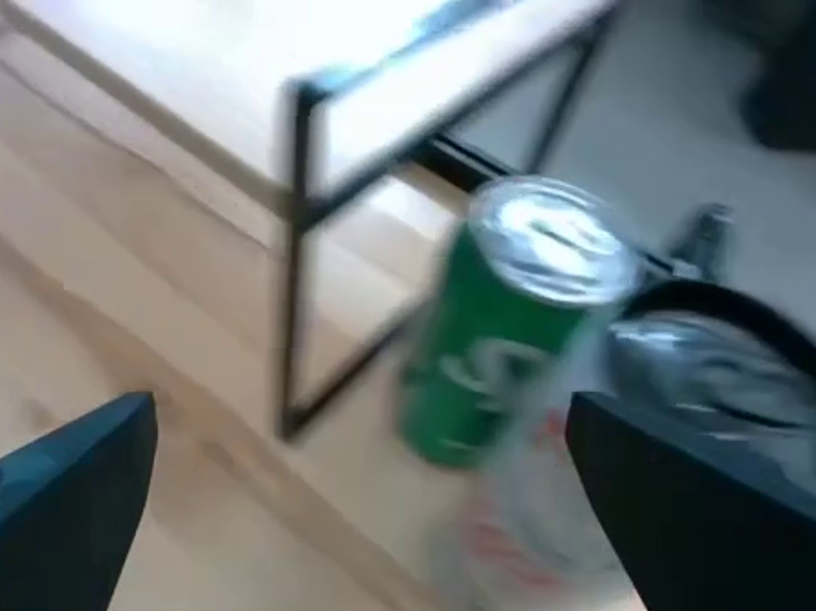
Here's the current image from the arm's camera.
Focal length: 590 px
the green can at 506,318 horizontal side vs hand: Right.
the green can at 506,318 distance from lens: 7 inches.
